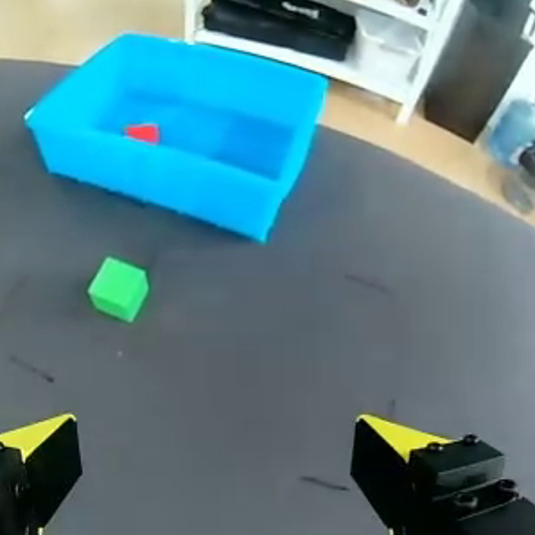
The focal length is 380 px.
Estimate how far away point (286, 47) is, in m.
1.49
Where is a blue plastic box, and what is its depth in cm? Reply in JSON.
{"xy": [236, 115], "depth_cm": 37.6}
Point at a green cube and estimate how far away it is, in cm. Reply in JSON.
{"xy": [119, 289], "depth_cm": 25.1}
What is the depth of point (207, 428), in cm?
24.1
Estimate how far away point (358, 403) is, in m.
0.26
